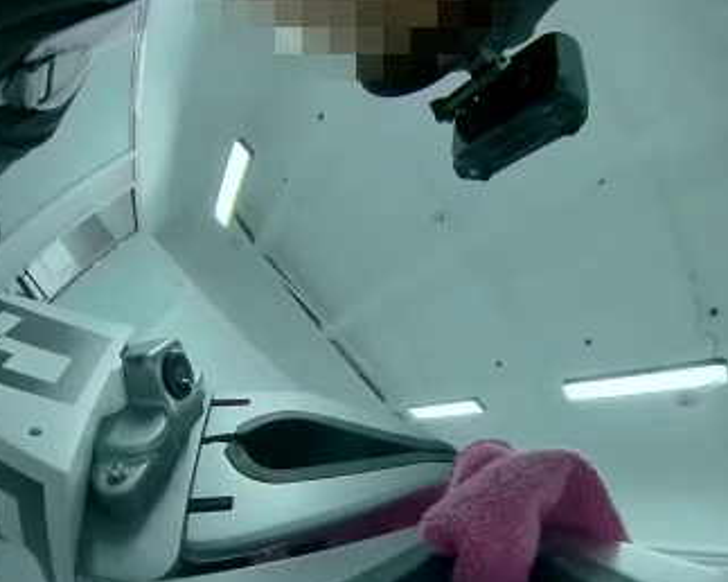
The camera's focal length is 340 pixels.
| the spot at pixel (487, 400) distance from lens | 355.7 cm. |
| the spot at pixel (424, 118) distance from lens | 235.0 cm. |
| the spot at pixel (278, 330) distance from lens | 463.7 cm. |
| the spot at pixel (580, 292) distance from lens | 213.7 cm. |
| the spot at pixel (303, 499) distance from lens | 11.1 cm. |
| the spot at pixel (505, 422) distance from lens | 355.1 cm. |
